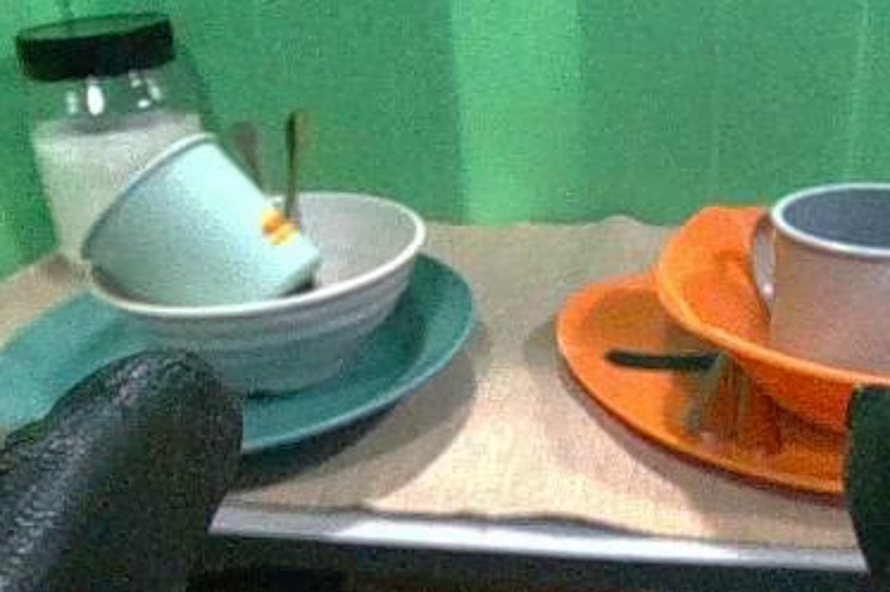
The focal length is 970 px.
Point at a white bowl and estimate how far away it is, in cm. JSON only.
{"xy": [279, 343], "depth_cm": 39.9}
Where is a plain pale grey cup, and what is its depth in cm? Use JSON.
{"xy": [867, 267], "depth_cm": 34.9}
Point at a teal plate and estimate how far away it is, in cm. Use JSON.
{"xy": [74, 338], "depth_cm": 47.3}
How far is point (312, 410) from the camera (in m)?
0.42
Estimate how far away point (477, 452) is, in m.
0.40
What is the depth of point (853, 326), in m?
0.36
